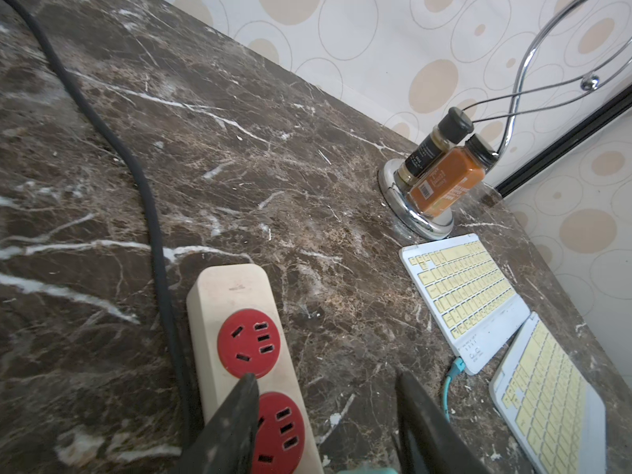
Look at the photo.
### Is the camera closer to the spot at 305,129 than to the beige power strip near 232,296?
No

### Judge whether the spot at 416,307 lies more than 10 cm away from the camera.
Yes

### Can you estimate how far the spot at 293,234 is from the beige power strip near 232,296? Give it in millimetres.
107

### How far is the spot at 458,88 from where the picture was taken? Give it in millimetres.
564

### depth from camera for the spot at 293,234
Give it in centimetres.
26.0

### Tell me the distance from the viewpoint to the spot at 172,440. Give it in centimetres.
14.0

